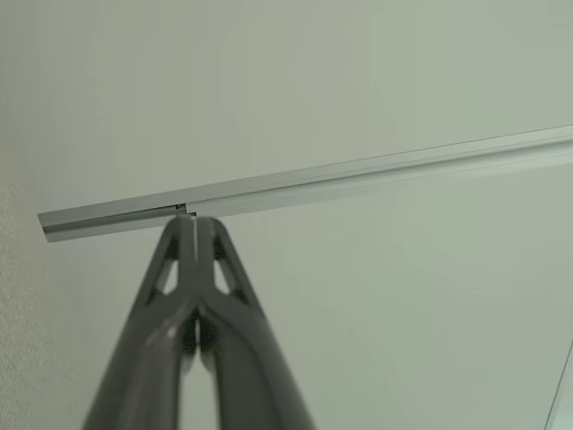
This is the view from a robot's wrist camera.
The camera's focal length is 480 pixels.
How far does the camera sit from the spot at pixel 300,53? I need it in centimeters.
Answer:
69.0cm.
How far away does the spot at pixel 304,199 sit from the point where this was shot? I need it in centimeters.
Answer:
83.7cm.
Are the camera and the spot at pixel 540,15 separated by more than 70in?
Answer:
No.
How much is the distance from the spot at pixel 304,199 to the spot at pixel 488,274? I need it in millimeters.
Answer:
432mm.
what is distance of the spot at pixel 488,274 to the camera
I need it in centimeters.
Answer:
102.1cm.
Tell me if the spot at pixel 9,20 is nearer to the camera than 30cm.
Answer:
No.
